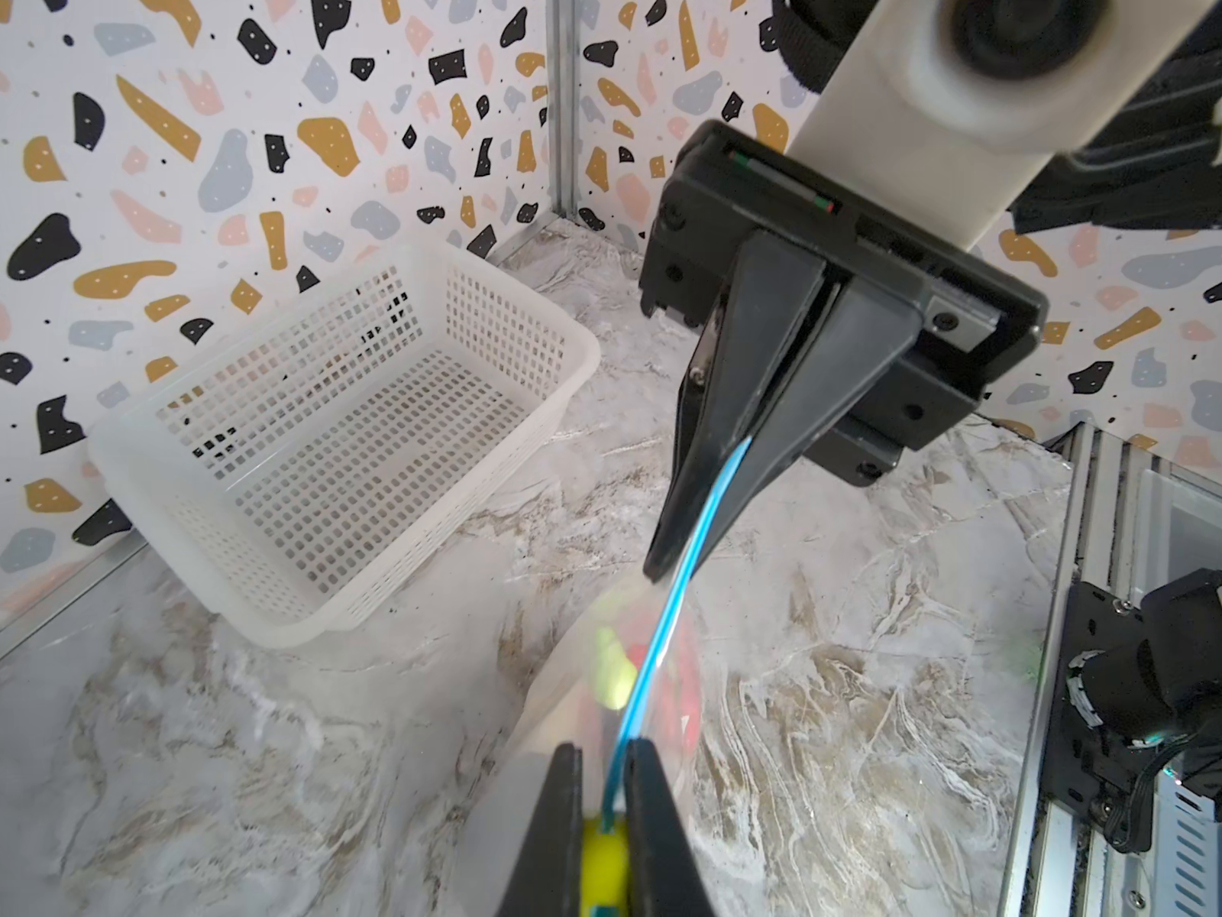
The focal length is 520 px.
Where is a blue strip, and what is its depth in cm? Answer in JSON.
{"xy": [691, 555], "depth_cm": 11.5}
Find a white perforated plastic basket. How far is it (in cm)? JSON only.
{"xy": [304, 460], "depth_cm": 51.3}
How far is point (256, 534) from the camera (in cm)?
47.0
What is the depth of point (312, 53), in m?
0.435
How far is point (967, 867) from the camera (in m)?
0.368
